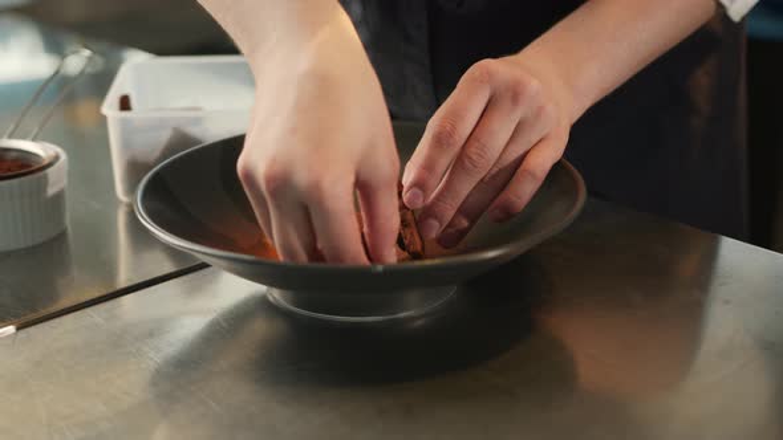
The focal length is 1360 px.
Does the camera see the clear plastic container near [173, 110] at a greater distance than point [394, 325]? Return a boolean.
True
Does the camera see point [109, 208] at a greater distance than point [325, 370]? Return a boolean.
True
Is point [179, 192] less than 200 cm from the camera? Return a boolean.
True
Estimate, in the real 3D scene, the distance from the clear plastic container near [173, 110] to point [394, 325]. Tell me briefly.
Close to 29.0 cm.
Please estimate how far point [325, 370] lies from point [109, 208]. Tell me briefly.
29.1 cm
